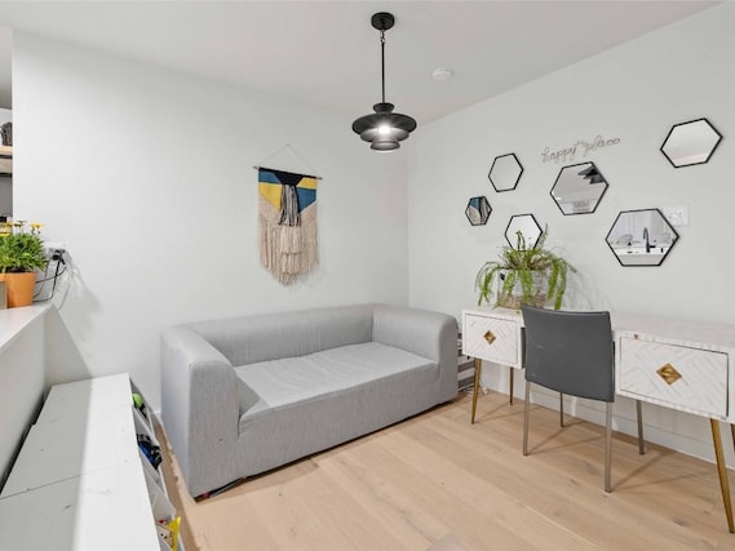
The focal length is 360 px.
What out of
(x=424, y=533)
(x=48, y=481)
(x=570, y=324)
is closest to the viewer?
(x=48, y=481)

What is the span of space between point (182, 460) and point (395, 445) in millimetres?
1148

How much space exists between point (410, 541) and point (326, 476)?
59cm

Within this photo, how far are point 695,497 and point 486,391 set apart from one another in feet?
4.90

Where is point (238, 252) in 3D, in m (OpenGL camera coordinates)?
(-0.97, 0.18, -2.75)

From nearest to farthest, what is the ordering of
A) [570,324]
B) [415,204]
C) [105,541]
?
[105,541] < [570,324] < [415,204]

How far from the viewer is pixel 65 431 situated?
5.24 ft

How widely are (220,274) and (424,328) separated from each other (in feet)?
5.12

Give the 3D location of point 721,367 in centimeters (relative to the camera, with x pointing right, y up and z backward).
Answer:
(146, -38, -142)

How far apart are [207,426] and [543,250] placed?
239 centimetres

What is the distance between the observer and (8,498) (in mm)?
1156

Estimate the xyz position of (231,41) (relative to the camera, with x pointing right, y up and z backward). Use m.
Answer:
(-0.79, 1.37, -2.14)

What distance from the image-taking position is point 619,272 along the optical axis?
7.35ft

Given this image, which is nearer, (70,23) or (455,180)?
(70,23)

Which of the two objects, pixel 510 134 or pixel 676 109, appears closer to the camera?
pixel 676 109

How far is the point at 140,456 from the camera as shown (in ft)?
4.88

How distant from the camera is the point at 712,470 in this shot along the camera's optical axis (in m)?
1.83

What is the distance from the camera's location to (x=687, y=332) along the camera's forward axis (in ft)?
5.51

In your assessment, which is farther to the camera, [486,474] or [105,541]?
[486,474]

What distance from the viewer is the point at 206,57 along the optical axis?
2.31 m

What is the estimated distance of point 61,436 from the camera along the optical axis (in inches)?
61.1

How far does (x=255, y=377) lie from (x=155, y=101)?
1.91 metres

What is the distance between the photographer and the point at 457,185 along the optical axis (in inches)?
128
